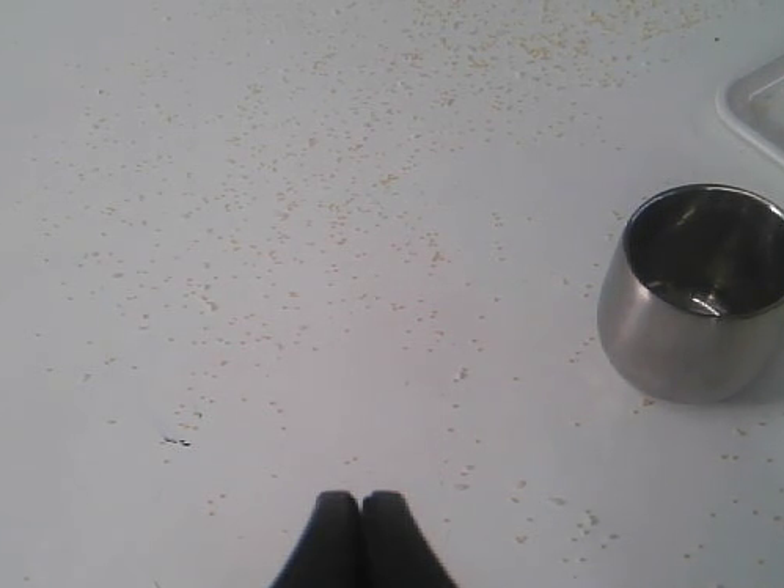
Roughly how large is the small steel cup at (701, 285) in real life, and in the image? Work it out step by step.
Real size ≈ 9.0 cm
Endpoints: (657, 396), (740, 189)
Size in pixels = sqrt((740 - 657)^2 + (396 - 189)^2) = 223 px
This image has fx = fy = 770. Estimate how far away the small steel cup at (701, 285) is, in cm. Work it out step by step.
Distance from the camera = focal length * real size / size in pixels = 770 * 9.0 / 223 = 31.1 cm
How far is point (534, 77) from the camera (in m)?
0.475
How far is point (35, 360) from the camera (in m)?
0.411
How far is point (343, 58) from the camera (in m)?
0.511
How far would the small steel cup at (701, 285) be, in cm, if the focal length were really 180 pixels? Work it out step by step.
Distance from the camera = focal length * real size / size in pixels = 180 * 9.0 / 223 = 7.3 cm
